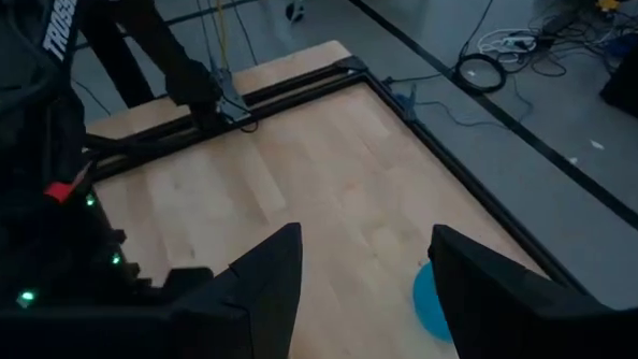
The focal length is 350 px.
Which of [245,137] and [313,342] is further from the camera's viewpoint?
[245,137]

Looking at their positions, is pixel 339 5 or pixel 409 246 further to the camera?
pixel 339 5

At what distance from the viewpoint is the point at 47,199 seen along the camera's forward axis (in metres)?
0.23

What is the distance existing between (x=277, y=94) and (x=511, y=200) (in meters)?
1.15

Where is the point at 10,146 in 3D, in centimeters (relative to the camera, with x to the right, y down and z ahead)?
(-18.7, -2.0, 21.4)

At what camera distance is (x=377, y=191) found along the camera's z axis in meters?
0.64

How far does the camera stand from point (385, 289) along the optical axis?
527mm

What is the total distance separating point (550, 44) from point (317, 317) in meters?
2.36

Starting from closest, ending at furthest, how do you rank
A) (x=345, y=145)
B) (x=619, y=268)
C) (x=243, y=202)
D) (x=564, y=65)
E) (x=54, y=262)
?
(x=54, y=262), (x=243, y=202), (x=345, y=145), (x=619, y=268), (x=564, y=65)

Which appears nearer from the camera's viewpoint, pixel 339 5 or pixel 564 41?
pixel 564 41

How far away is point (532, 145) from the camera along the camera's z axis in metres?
1.62

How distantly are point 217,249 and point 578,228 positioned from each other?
1.43 meters

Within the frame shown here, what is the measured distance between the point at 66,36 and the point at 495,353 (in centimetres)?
35.5

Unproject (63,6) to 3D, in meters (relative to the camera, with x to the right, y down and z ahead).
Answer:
(-0.208, -0.141, 0.289)

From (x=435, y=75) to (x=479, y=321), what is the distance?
2.10 metres

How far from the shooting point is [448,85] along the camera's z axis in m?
1.92

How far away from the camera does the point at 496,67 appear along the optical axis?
6.458 ft

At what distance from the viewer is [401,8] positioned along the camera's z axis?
8.142 ft

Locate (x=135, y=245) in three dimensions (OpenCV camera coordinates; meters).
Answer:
(-0.310, 0.112, 0.596)

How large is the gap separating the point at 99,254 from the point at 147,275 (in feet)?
1.00

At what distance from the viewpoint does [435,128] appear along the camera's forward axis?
1721 mm

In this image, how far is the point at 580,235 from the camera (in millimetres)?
1329

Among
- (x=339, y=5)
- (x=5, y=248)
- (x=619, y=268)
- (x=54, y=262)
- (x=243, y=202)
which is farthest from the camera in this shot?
(x=339, y=5)
